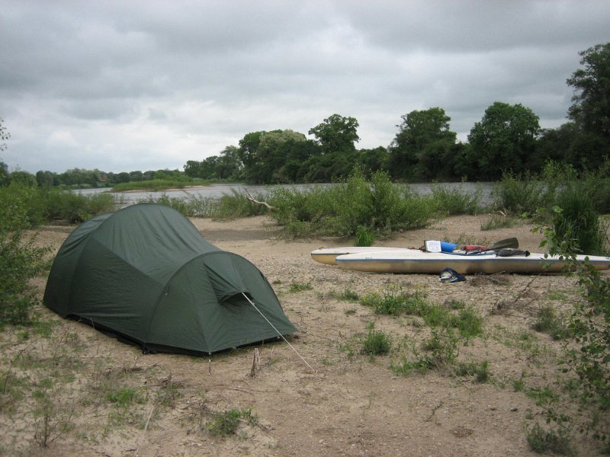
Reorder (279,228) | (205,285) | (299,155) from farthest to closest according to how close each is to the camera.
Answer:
(299,155)
(279,228)
(205,285)

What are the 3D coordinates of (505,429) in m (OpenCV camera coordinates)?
(1.62, 1.62, 4.34)

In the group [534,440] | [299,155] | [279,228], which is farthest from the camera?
[299,155]

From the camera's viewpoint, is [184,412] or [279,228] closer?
[184,412]

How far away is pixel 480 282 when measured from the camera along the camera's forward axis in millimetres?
9281

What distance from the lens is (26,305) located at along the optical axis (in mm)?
6527

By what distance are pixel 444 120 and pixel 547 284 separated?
58.2 meters

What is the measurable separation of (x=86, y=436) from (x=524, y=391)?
3773 millimetres

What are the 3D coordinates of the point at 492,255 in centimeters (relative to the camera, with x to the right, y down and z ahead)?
(347, 50, 996)

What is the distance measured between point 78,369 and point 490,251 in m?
7.50

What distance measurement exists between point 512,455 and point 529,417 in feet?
2.05

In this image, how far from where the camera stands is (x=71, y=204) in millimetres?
21812

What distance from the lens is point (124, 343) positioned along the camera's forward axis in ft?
20.7

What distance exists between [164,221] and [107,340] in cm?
190

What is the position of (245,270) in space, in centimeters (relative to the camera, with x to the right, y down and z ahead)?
(-74, 53, 678)

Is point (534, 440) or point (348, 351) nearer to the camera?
point (534, 440)

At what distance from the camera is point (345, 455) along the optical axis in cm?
407

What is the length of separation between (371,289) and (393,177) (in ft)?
156

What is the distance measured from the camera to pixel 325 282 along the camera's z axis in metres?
9.67

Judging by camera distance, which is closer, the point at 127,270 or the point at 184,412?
the point at 184,412

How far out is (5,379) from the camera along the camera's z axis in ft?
15.5

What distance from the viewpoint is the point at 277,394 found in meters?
5.06

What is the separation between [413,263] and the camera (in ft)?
33.7
